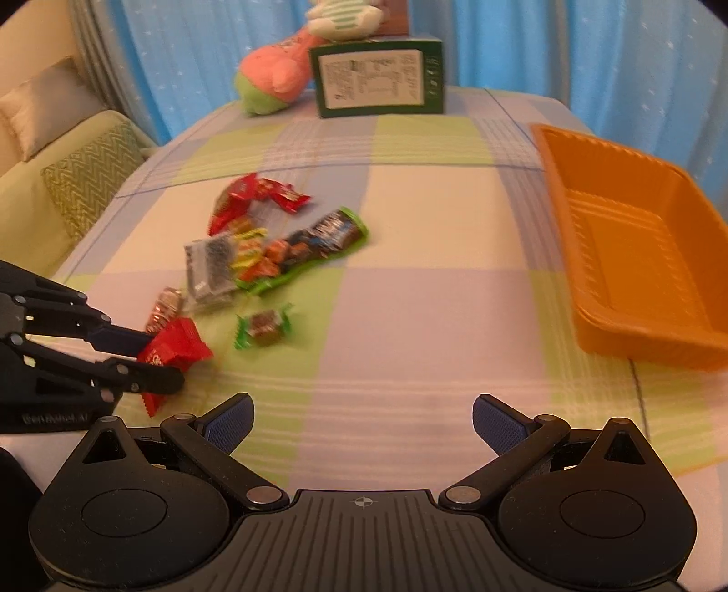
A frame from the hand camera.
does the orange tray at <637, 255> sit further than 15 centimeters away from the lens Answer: yes
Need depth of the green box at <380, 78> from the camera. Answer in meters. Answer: 0.427 meters.
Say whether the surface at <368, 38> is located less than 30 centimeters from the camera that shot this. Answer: no
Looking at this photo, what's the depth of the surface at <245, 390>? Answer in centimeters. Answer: Roughly 20.8 centimeters.
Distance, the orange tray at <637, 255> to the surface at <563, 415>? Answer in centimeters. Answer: About 19.9 centimeters.
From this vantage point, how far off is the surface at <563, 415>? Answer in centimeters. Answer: Somewhere near 17.4 centimeters.
